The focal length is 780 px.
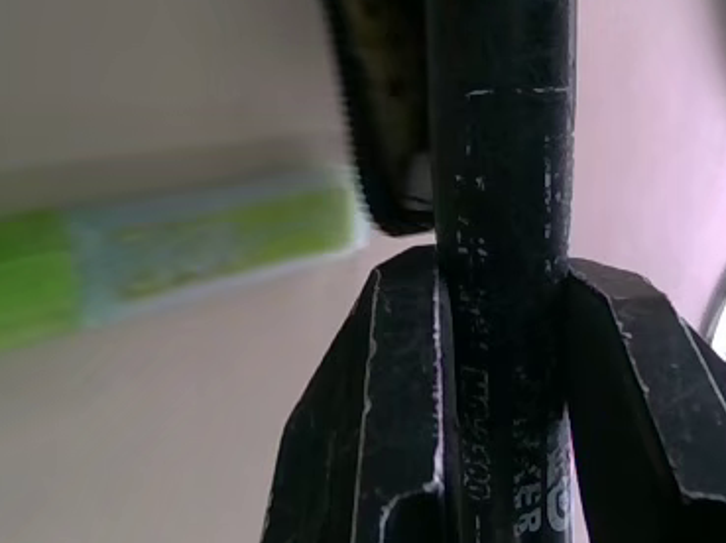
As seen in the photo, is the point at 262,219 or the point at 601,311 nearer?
the point at 601,311

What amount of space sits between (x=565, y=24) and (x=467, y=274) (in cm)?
3.1

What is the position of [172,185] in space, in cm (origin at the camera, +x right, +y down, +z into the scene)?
(-3.9, -1.8, 16.5)

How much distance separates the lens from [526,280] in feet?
0.291

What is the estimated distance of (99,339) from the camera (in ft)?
0.524

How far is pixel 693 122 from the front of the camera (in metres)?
0.318

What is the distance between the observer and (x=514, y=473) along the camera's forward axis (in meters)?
0.095

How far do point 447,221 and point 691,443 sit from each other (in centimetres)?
3.9

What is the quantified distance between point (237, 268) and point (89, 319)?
3.3 centimetres

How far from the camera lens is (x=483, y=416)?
3.66 inches

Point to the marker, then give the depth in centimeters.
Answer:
(498, 14), 8.3 centimeters

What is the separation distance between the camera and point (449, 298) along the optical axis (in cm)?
9.1

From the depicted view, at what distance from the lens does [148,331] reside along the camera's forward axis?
166mm

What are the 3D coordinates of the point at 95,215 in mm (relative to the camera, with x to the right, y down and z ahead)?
(-51, -11, 155)

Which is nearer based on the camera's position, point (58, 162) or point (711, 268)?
point (58, 162)

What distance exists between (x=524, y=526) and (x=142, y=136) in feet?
0.352

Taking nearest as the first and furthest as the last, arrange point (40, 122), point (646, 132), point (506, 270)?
point (506, 270), point (40, 122), point (646, 132)

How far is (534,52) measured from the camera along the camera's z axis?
84 mm
